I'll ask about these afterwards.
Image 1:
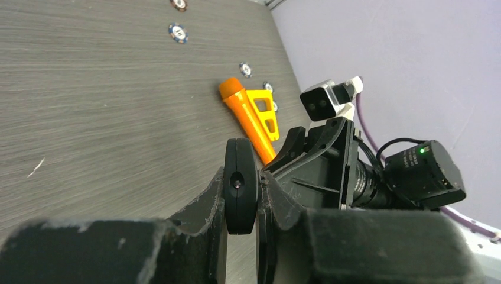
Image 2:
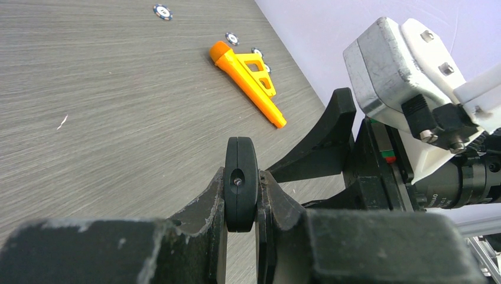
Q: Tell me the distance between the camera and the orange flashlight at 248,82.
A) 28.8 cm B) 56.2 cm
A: B)
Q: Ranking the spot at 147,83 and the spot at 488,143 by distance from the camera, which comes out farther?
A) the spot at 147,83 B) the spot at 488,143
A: A)
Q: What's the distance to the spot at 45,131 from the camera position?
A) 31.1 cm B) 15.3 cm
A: A)
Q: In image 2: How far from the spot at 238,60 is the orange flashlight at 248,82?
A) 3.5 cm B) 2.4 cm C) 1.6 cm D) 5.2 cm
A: D)
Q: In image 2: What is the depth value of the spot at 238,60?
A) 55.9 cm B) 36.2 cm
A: A)
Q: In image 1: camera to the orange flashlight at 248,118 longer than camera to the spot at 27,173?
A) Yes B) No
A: A)
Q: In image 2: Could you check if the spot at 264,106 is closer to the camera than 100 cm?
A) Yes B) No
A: A)
